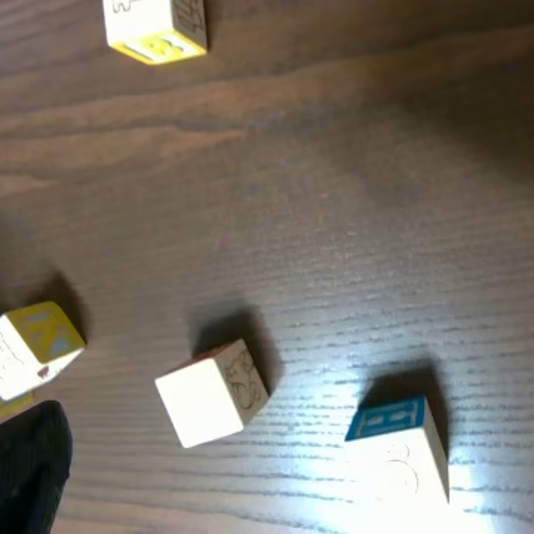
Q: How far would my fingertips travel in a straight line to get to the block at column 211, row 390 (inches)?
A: 3.9 inches.
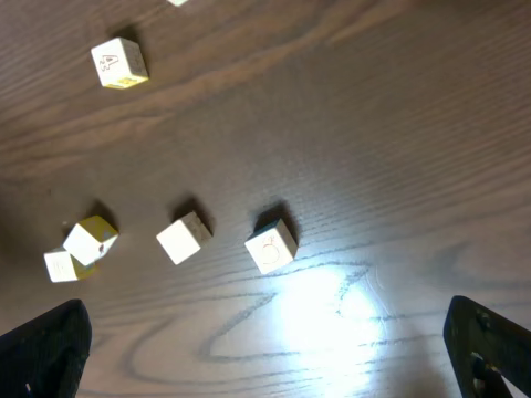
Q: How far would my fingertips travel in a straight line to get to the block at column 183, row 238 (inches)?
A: 8.6 inches.
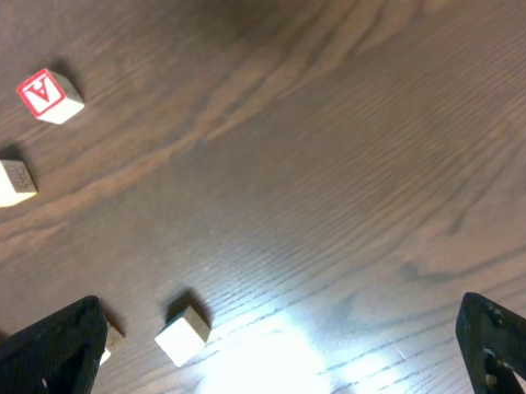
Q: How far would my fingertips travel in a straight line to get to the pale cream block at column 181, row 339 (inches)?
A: 8.7 inches.
